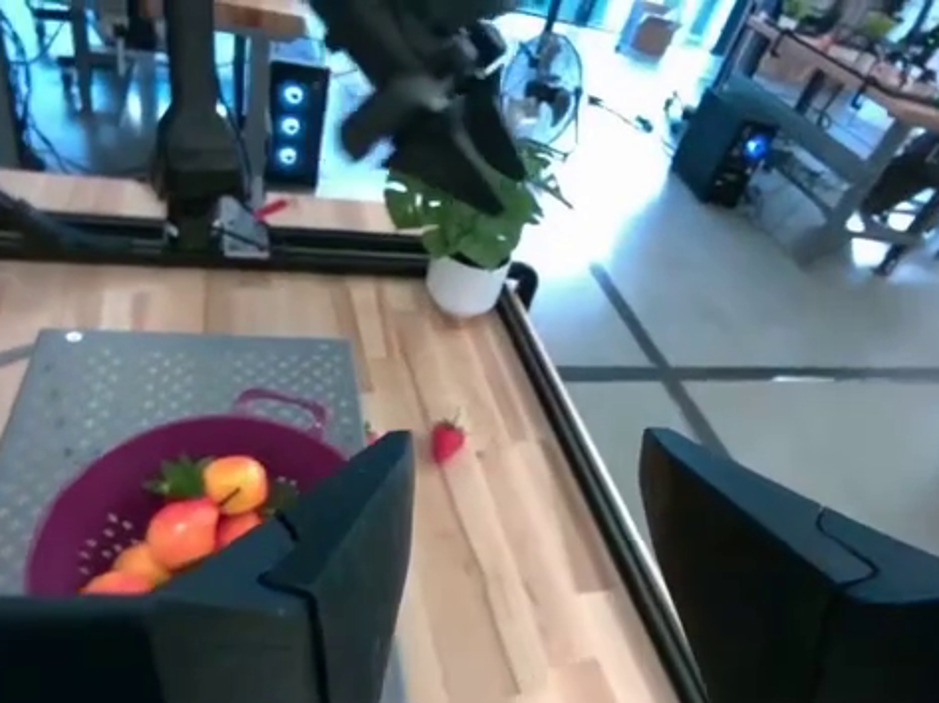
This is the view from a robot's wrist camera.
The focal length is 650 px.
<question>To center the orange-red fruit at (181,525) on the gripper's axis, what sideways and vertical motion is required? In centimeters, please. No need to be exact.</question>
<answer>15 left and 13 down</answer>
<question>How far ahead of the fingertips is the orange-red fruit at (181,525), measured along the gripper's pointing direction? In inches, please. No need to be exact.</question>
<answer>6</answer>
